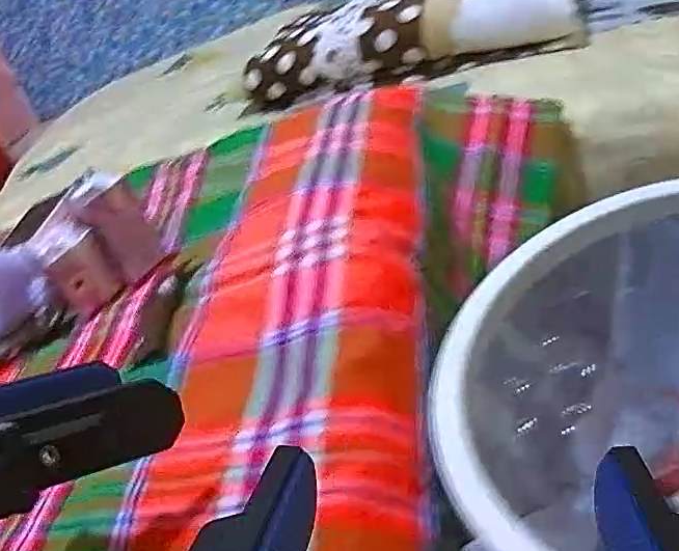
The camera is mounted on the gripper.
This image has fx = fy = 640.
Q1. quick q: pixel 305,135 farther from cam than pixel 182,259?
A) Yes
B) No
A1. A)

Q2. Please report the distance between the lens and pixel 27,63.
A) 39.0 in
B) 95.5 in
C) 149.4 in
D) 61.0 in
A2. D)

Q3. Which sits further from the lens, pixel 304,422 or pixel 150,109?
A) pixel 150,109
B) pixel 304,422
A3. A)

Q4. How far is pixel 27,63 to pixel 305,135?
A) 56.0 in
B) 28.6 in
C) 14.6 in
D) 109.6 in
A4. A)

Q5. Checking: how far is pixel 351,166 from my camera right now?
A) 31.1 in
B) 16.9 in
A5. B)

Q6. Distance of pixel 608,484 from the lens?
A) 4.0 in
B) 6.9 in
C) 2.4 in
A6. A)

